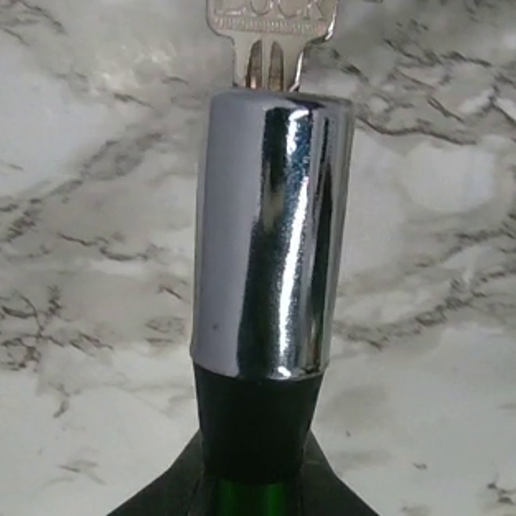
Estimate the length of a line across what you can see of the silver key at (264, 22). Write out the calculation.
True span ≈ 1.6 cm
Opposite edges: (208, 13), (330, 34)
Span in pixels = √((330 - 208)² + (34 - 13)²) = 124 px
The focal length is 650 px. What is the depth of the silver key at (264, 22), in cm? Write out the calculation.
Depth = focal length · true span / span in pixels = 650 · 1.6 / 124 = 8.4 cm
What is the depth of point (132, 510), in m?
0.09
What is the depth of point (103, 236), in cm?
21.7
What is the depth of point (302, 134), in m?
0.08
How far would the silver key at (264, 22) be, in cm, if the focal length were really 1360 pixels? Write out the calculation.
Depth = focal length · true span / span in pixels = 1360 · 1.6 / 124 = 17.5 cm
